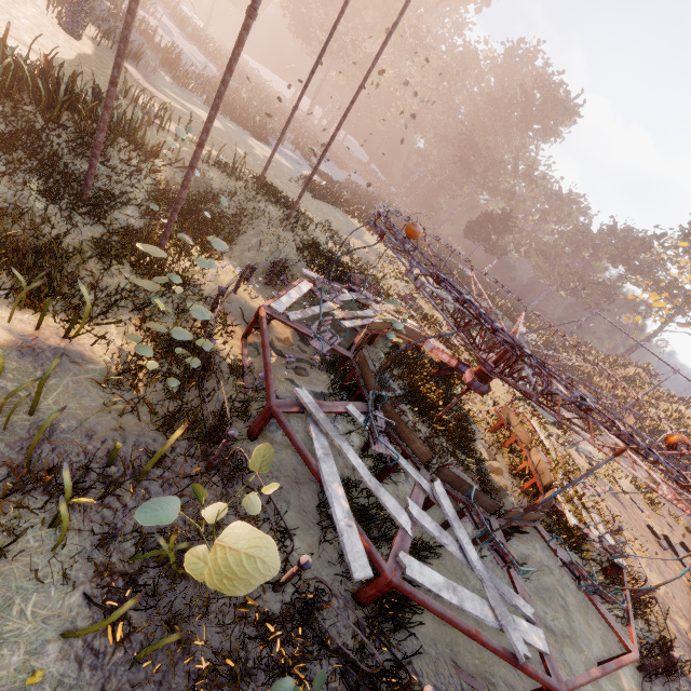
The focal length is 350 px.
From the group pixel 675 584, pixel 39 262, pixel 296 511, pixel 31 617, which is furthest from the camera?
pixel 675 584

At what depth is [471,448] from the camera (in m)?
10.3

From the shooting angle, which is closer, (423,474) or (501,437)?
(423,474)

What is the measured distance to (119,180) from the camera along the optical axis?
9.81 metres

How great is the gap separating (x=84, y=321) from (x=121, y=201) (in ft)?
18.9

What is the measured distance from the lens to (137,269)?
7.95m

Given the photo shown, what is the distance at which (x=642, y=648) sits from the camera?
8.38m

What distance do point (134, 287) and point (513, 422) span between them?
12.0 metres

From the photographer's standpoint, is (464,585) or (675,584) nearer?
(464,585)

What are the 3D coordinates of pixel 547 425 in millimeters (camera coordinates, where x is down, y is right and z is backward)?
(4125, 10382, -17719)

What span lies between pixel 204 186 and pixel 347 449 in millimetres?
12459

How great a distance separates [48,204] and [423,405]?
10581 millimetres

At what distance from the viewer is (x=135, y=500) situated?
4.57 m

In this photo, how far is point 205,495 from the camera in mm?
3107

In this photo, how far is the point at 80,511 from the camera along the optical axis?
409cm

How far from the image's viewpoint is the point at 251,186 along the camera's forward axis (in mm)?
15758

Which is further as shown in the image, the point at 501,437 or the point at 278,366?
the point at 501,437

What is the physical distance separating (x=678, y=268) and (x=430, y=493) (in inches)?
2302

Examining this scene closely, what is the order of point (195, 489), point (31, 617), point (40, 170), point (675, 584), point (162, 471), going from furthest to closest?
point (675, 584), point (40, 170), point (162, 471), point (31, 617), point (195, 489)

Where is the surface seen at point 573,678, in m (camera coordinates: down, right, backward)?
(5.20, 3.57, -5.39)

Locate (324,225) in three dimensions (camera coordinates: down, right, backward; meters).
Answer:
(-6.98, -1.22, -20.03)

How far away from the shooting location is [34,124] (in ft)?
26.9

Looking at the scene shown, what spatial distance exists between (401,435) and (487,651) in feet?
13.0
